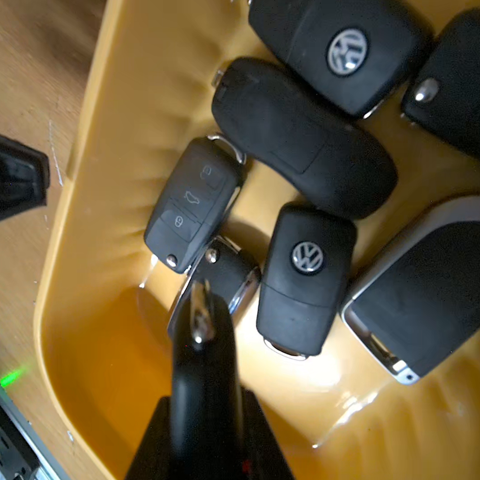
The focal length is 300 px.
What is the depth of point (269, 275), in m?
0.132
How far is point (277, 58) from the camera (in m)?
0.124
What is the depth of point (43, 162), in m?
0.103
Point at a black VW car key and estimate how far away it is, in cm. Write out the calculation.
Pixel: (307, 269)
Opposite edges: (288, 353), (320, 211)
Size in the image = √((320 - 288)² + (353 - 211)²) = 146 px
Real size ≈ 6.2 cm
Depth = focal length · real size / size in the image = 300 · 6.2 / 146 = 12.7 cm
